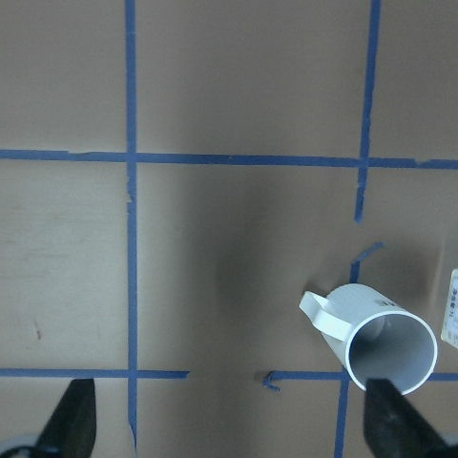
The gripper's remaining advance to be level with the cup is 12.2 in.
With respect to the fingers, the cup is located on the right.
